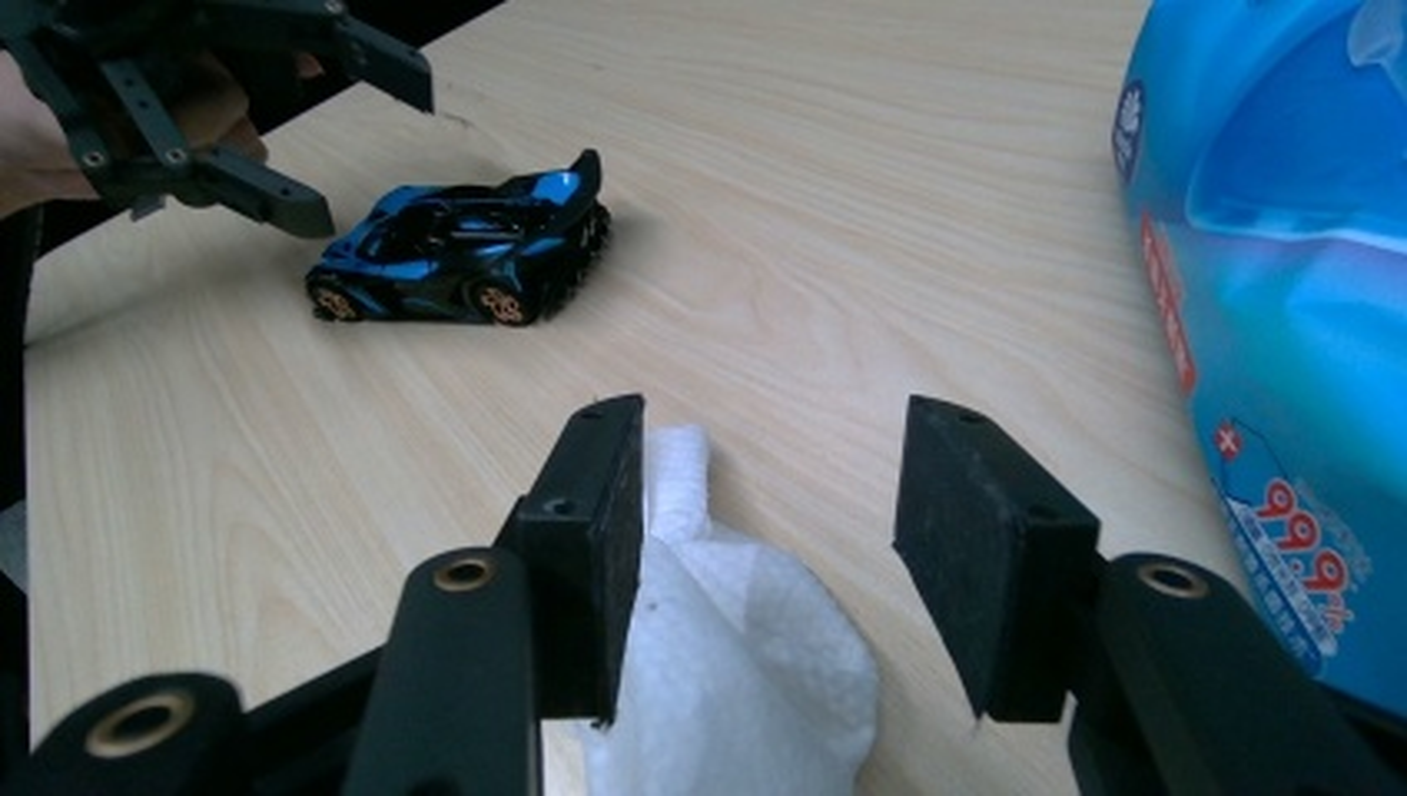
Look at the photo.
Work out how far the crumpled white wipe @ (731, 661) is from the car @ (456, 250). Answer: 19.5 centimetres.
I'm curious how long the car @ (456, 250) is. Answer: 12.8 centimetres.
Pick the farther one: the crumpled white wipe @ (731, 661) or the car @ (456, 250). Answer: The car.
